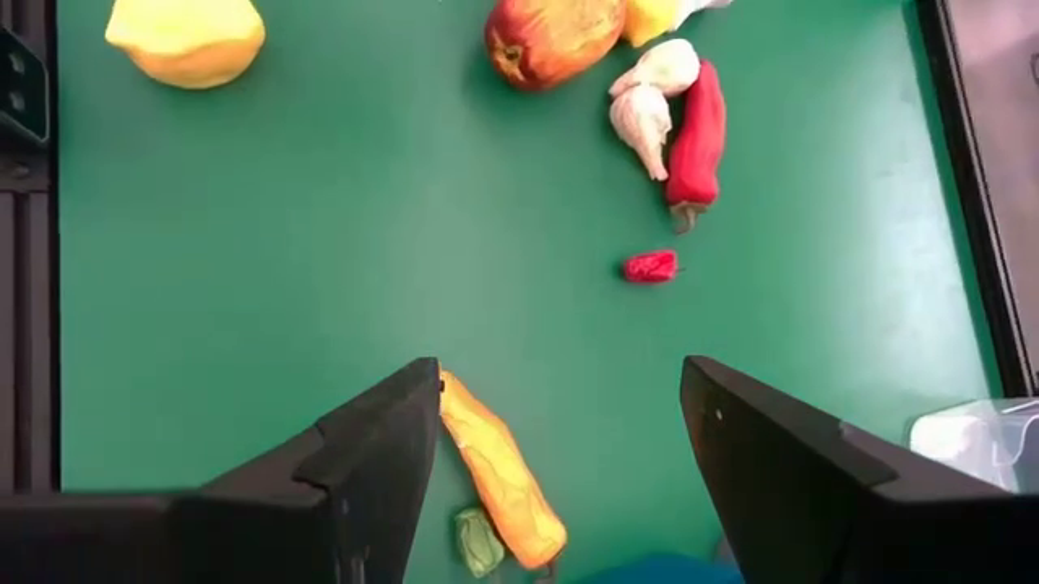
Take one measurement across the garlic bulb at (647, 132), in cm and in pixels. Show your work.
Actual span ≈ 3.2 cm
Opposite edges: (627, 143), (670, 122)
Span in pixels = √((670 − 627)² + (143 − 122)²) = 48 px
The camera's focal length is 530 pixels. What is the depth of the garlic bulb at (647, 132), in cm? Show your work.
Depth = focal length × actual span ÷ span in pixels = 530 × 3.2 ÷ 48 = 35.3 cm
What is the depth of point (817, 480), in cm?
6.3
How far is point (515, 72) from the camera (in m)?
0.325
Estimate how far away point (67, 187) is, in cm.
27.0
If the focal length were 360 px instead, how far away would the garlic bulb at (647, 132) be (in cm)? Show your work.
Depth = focal length × actual span ÷ span in pixels = 360 × 3.2 ÷ 48 = 24.0 cm
